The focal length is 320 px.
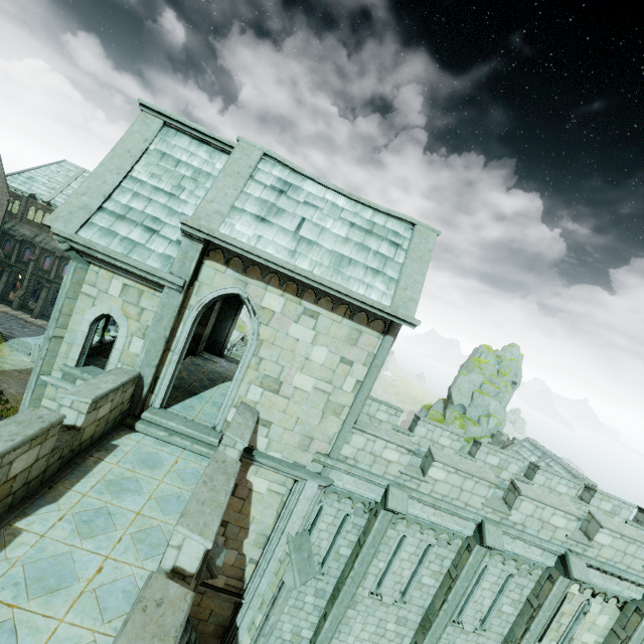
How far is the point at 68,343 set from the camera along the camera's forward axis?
929cm

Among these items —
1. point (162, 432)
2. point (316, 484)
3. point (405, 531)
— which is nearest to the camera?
point (162, 432)

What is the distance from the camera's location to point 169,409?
1009 centimetres

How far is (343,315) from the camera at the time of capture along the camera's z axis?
9531 mm

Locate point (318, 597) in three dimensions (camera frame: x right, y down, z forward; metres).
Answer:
(-0.12, 9.41, 11.01)

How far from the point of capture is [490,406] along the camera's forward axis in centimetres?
4716

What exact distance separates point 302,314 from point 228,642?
440 inches

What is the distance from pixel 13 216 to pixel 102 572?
54808mm

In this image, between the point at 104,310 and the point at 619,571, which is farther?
the point at 619,571

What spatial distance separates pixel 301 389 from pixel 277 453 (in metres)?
2.19

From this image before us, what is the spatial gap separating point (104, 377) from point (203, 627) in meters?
9.37

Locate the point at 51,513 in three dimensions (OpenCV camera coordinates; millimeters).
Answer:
(-4966, 3523, 5918)

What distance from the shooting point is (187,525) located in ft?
16.3

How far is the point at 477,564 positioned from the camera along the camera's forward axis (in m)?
10.5

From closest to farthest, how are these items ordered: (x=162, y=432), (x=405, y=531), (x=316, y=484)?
(x=162, y=432) → (x=316, y=484) → (x=405, y=531)

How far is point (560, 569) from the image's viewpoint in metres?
10.8

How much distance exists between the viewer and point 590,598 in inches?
456

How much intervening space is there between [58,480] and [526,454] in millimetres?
44330

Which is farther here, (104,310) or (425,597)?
(425,597)

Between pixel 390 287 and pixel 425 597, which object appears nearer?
pixel 390 287

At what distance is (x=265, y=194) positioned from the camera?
916cm

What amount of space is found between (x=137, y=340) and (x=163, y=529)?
16.8 feet

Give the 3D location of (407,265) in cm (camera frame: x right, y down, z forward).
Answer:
(249, -167, 944)
